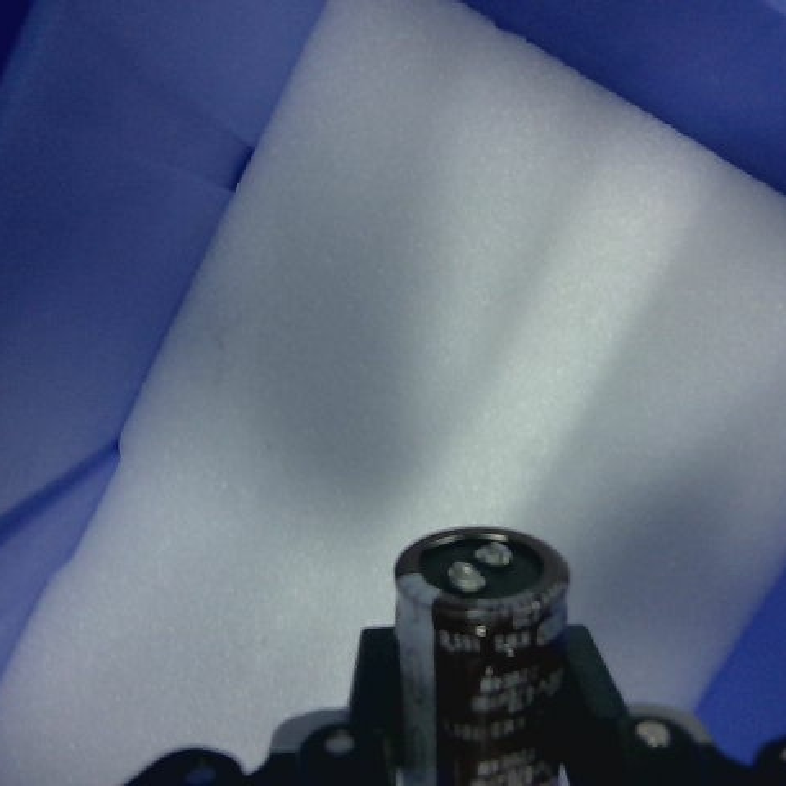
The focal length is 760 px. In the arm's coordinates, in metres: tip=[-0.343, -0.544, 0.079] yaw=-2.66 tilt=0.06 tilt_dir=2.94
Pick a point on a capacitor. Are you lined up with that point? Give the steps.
Capacitor: pixel (480, 614)
Spot straight below the gripper: (473, 672)
Error right in the image ~ -0.003 m
Error up in the image ~ 0.029 m
Image right, in the arm's axes = (cos(yaw), sin(yaw)) = (cos(-2.66), sin(-2.66)) = (-0.886, -0.463)
Image up, in the arm's axes = (-sin(yaw), cos(yaw)) = (0.463, -0.886)
Move = error right * image right + error up * image up = -0.003 * (-0.886, -0.463) + 0.029 * (0.463, -0.886) = (0.016, -0.024) m
Target = tip + move = (-0.343, -0.544) + (0.016, -0.024) = (-0.327, -0.568) m
Distance to move = sqrt(0.016**2 + (-0.024)**2) = 0.029 m
Lined up (within 0.02 m)? 0.029 >= 0.02, so no
